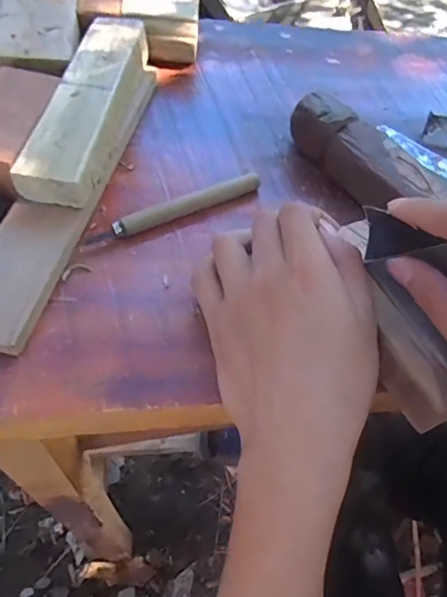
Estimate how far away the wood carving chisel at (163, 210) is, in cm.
32.7
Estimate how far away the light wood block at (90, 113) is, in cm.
33.9
